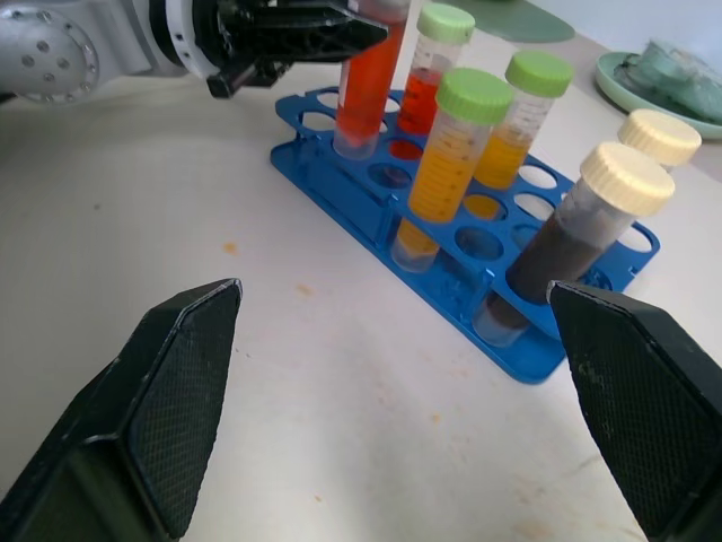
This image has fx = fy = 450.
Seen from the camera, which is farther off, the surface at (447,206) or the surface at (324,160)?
the surface at (324,160)
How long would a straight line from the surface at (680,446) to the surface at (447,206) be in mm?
around 190 mm
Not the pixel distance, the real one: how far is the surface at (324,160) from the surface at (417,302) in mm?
around 106 mm
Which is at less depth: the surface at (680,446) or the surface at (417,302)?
the surface at (680,446)
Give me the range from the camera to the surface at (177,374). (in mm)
around 67 mm
